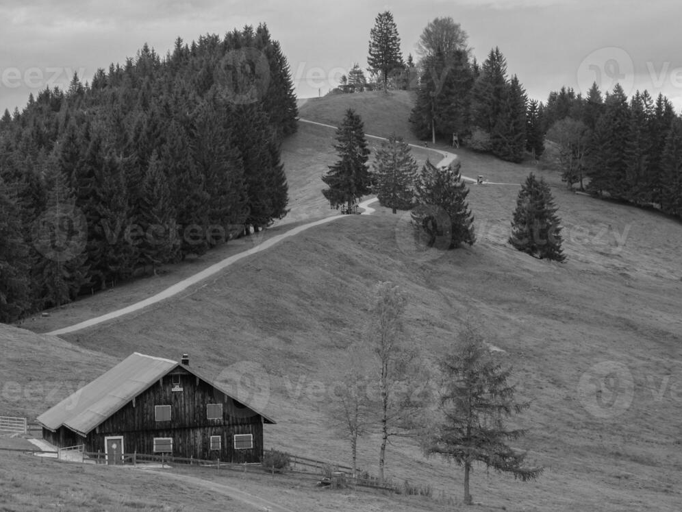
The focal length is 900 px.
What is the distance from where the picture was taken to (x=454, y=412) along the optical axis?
4457cm

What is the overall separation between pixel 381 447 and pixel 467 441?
5.28 metres

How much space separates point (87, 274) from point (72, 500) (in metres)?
50.3

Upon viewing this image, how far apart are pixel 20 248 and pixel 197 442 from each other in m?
30.6

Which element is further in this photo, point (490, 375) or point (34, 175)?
point (34, 175)

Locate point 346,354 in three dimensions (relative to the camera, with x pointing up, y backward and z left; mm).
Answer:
(-7565, -69093, -429)

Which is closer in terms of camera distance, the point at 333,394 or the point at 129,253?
the point at 333,394

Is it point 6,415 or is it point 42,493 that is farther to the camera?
point 6,415

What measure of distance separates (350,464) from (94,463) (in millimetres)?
14343

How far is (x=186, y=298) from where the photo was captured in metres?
70.7

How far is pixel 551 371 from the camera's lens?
70.3 m

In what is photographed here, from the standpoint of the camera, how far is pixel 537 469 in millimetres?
44081

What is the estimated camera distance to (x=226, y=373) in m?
60.3

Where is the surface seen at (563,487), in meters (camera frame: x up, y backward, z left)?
(-12.47, -49.24, -11.94)

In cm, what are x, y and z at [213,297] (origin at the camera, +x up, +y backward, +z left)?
(-332, -7203, 1030)

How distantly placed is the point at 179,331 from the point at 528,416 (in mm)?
25308

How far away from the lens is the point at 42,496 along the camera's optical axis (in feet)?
89.9

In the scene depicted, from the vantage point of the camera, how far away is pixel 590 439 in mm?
60103

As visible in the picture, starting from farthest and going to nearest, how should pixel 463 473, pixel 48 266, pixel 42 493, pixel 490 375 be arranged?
pixel 48 266 → pixel 463 473 → pixel 490 375 → pixel 42 493

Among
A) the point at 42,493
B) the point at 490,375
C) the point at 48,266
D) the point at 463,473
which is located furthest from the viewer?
the point at 48,266

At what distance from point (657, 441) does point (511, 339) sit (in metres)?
16.7

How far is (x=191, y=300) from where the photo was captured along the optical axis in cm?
7044

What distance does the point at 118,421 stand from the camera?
140ft
